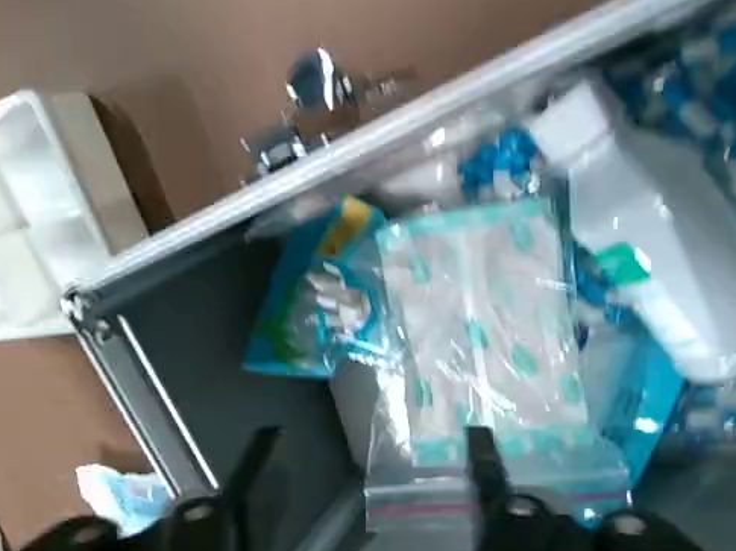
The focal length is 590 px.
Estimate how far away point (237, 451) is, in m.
0.241
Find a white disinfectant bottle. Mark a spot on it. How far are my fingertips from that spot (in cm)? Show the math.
Where the fingertips would meet: pixel (378, 449), depth ≈ 15.6 cm
White disinfectant bottle: pixel (683, 255), depth ≈ 17.2 cm
Forward = object depth - fingertip depth = 17.2 - 15.6 = 1.6 cm
Right of the fingertips ≈ 8.9 cm
Down from the fingertips ≈ -5.1 cm
Total distance = sqrt(forward^2 + right^2 + down^2) = sqrt(1.6^2 + 8.9^2 + (-5.1)^2) = 10.4 cm
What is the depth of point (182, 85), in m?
0.308
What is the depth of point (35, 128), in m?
0.349
